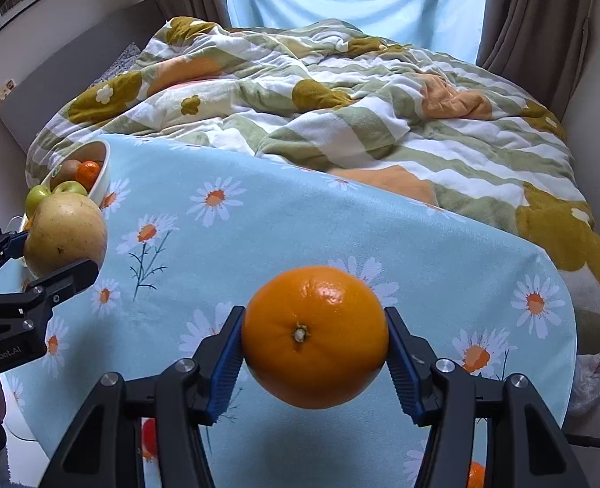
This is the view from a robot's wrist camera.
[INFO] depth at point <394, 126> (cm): 48.9
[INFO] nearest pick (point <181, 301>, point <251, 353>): point <251, 353>
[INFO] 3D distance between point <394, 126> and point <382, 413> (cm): 51.4
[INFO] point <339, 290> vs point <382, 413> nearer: point <339, 290>
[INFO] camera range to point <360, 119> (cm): 44.4
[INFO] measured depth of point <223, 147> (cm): 50.1
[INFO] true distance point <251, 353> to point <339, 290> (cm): 3.9
